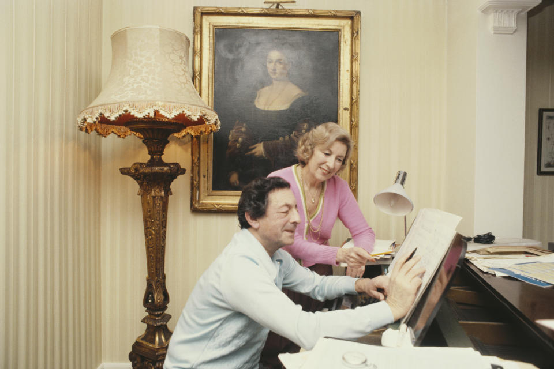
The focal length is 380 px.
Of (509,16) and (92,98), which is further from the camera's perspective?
(92,98)

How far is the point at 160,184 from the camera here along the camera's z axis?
7.81ft

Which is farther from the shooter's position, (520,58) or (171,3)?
(171,3)

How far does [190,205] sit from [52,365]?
130 centimetres

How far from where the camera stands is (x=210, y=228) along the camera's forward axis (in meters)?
2.88

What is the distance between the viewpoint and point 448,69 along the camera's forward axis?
9.16 feet

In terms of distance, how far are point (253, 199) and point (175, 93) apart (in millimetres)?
995

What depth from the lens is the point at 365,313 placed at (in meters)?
1.09

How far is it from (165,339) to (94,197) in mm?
1134

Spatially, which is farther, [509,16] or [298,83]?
[298,83]

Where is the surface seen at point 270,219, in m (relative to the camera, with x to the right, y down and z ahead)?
(-0.02, 0.13, 1.40)

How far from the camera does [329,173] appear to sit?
2.12 m

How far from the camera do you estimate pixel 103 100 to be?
205cm

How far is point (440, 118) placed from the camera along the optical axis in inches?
112

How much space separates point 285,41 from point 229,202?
1.27m

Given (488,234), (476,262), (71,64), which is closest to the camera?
(476,262)

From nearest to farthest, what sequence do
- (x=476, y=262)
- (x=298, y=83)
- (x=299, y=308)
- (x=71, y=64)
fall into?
(x=299, y=308), (x=476, y=262), (x=71, y=64), (x=298, y=83)

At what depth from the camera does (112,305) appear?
114 inches

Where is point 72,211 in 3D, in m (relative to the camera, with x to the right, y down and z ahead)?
(-1.31, 0.17, 2.42)

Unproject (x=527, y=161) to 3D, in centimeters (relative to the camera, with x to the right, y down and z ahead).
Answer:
(194, -18, 292)

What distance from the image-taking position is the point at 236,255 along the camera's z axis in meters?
1.29

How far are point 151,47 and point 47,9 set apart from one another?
1.95 feet

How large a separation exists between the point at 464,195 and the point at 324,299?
1398 millimetres
